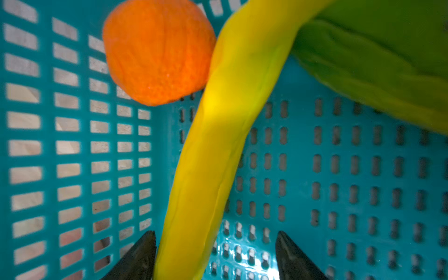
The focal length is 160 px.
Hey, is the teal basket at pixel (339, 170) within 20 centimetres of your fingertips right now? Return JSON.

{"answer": true}

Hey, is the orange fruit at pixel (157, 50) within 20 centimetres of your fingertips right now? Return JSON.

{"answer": true}

